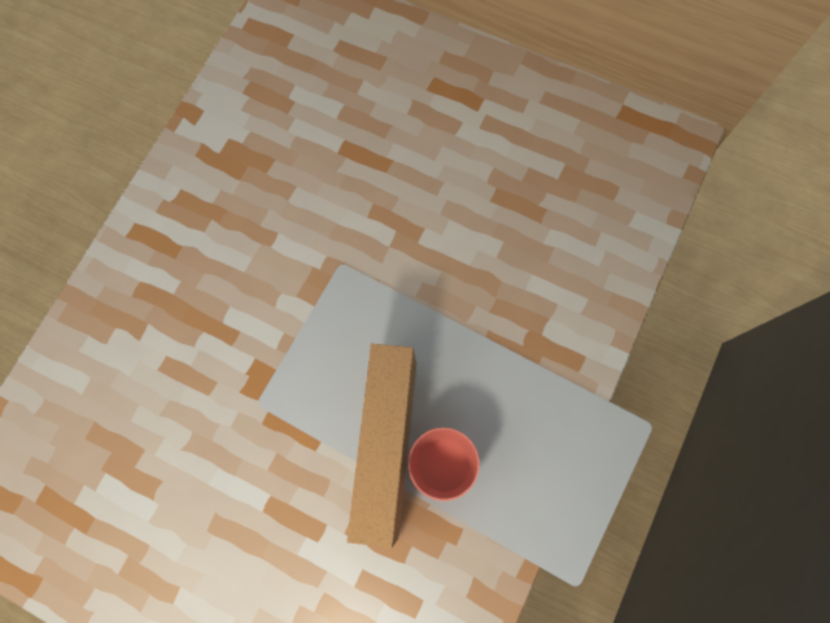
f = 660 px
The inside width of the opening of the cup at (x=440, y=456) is 3.0 inches.
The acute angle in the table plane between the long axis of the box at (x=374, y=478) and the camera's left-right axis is 84 deg.
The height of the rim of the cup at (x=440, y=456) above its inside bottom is 2.8 inches.
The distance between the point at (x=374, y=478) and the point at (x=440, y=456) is 5.2 inches.
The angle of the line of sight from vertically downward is 14 deg.
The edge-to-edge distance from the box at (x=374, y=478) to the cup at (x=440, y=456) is 0.2 inches.
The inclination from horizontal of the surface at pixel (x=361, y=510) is 0 deg.
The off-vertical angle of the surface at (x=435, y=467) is 90 deg.
